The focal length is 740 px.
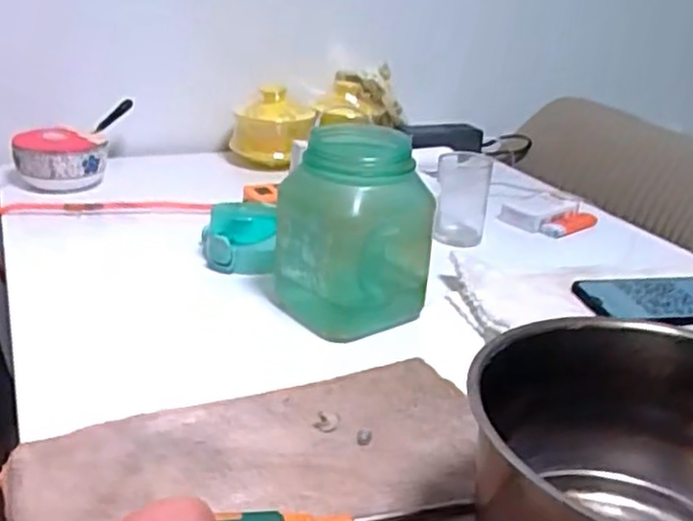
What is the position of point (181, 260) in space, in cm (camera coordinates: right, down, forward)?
(-18.8, -0.1, 83.8)

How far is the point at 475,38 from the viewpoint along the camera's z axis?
1044 millimetres

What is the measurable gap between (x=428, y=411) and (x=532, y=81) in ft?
2.639

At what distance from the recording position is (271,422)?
47.2 cm

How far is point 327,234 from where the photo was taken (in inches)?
21.43

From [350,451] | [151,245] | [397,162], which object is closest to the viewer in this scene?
[350,451]

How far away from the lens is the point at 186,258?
837mm

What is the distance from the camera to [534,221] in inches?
32.68

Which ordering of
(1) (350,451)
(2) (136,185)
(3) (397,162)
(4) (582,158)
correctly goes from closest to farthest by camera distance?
1. (1) (350,451)
2. (3) (397,162)
3. (2) (136,185)
4. (4) (582,158)

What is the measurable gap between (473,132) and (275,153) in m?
0.307

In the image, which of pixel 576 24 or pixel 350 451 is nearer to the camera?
pixel 350 451

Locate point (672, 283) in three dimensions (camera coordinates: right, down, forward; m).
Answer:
(0.298, 0.021, 0.672)

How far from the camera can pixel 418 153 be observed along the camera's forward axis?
1.018 m

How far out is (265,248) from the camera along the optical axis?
0.673 metres

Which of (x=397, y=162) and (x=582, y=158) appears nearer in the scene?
(x=397, y=162)

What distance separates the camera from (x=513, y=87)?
116.4cm

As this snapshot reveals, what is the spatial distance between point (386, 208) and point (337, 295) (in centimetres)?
7.7

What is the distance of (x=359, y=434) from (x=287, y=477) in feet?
0.200

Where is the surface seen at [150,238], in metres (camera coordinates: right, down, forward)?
(-0.219, -0.024, 0.824)

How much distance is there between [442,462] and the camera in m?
0.448

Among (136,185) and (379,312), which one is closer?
(379,312)

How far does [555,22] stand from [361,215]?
0.657m

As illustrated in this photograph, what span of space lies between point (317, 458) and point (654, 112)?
3.418 ft
